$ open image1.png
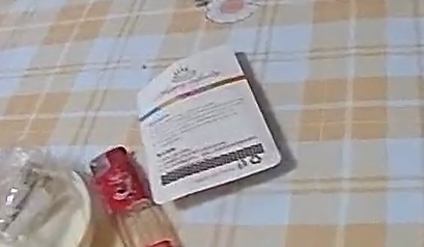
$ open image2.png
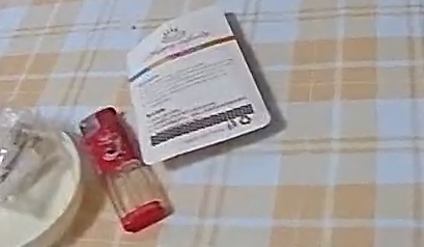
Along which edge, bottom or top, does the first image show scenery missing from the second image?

top

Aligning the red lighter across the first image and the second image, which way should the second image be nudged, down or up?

down

